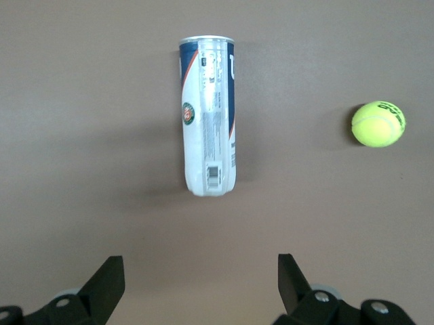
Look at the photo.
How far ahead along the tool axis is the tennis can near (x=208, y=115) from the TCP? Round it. 19 cm
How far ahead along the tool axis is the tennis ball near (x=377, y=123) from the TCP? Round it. 21 cm
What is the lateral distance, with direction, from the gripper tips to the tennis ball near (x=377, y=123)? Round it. right 23 cm
